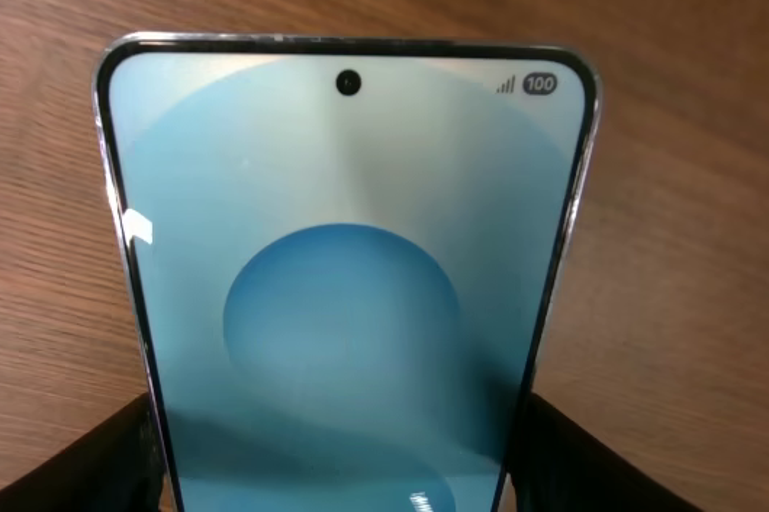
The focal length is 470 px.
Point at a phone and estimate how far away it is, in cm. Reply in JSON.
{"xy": [346, 173], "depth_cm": 6.9}
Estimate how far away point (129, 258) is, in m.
0.074
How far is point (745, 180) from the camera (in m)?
0.190
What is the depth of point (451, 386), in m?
0.085
